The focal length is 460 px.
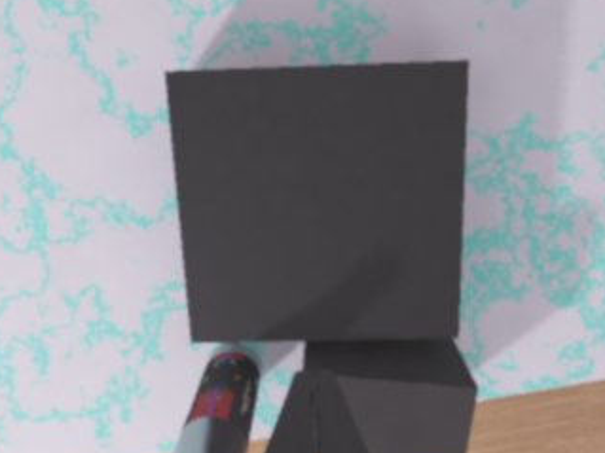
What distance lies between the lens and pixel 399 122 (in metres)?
0.330

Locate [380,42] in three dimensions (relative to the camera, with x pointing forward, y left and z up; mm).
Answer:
(377, -66, 161)

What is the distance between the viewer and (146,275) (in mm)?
455

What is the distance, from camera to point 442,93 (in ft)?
1.058

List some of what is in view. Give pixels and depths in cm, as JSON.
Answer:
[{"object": "box", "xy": [321, 199], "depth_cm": 35.2}, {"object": "bottle", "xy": [213, 442], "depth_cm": 36.2}]

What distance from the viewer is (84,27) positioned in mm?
379

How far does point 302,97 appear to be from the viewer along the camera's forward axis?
32.6cm

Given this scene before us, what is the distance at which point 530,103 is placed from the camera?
0.391 m

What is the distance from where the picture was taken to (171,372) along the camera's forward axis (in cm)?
49.0

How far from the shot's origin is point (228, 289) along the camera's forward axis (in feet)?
1.242

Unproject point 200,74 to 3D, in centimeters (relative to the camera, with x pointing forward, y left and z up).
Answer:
(32.2, 7.6, 11.2)
